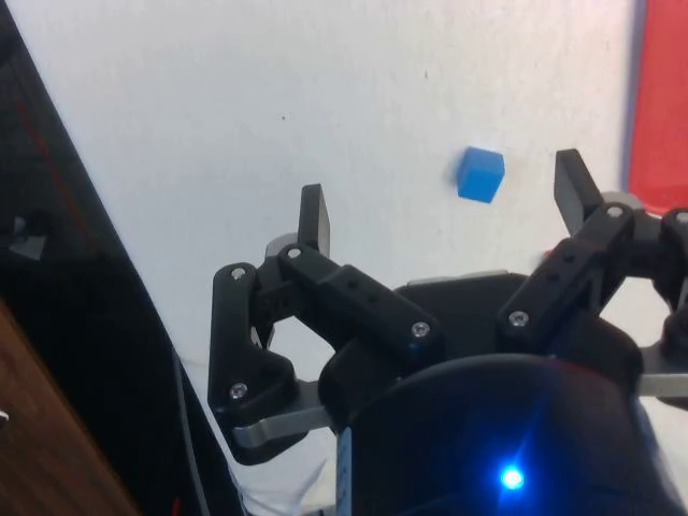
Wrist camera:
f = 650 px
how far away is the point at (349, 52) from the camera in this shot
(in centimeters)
about 47.4 centimeters
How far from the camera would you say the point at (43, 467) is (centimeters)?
about 98.2 centimeters
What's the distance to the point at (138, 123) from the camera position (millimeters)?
about 525 millimeters
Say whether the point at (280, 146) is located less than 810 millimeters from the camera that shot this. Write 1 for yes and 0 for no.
1
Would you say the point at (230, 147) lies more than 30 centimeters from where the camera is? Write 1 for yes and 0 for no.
1
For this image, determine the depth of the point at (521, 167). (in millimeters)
about 530 millimeters
